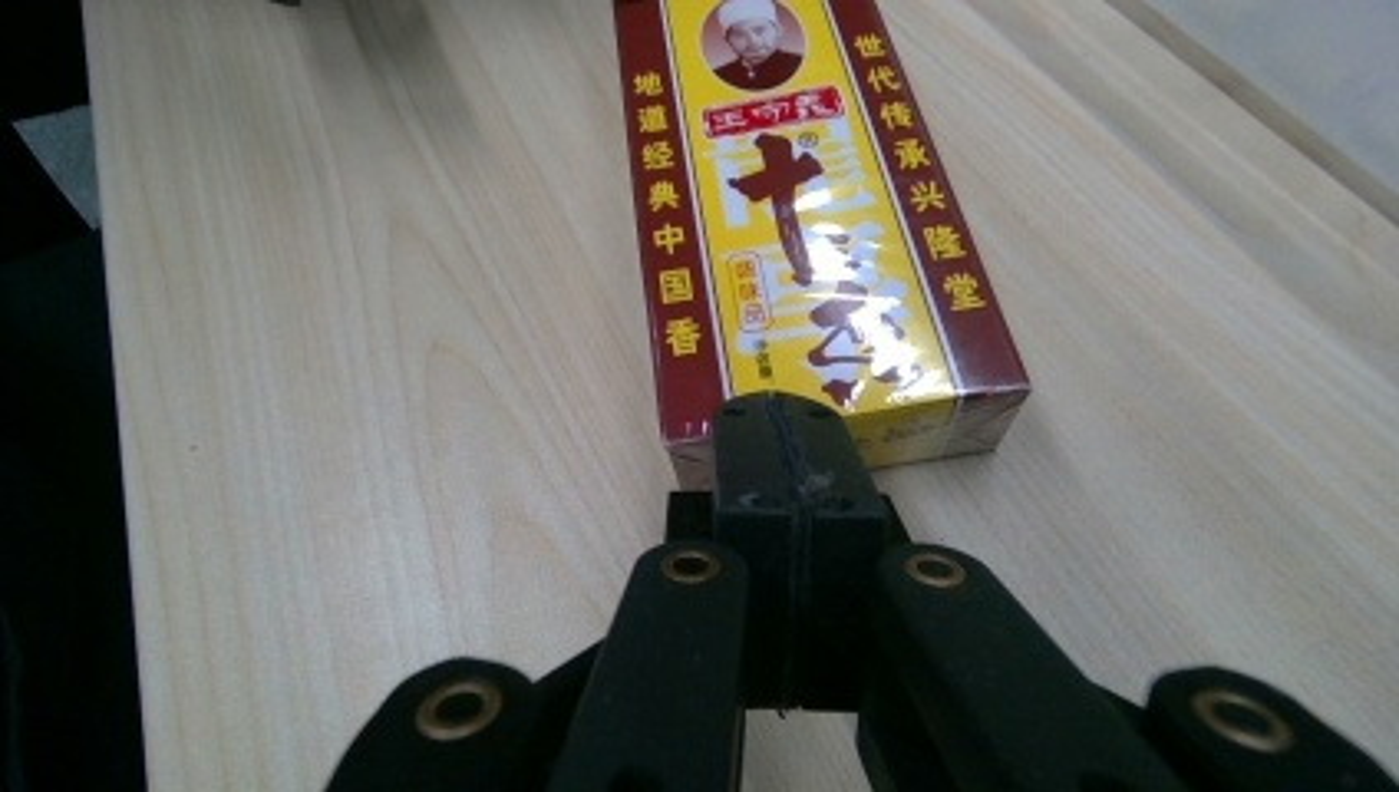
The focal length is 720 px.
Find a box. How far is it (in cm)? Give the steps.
Location: (823, 298)
Edge pixels: (642, 246), (956, 207)
Size in the image = sqrt((956 - 642)^2 + (246 - 207)^2) = 316 px
Physical size ≈ 5.6 cm
Depth = focal length * physical size / size in the image = 720 * 5.6 / 316 = 12.8 cm
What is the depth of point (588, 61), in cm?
19.5
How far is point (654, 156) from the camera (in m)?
0.141
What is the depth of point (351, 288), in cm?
16.5
